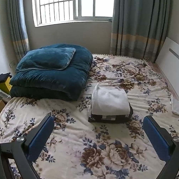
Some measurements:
[request] what depth is pixel <96, 0> at
A. 263 cm B. 60 cm C. 126 cm D. 29 cm
[reply] C
[request] Compare the depth of the pillow at <53, 72> and the bed at <115, 155>; which is closer to the camera?
A. the pillow B. the bed
[reply] B
[request] Please identify which of pixel <67, 4> and pixel <155, 28> is nearest the camera.
A. pixel <155, 28> B. pixel <67, 4>
[reply] A
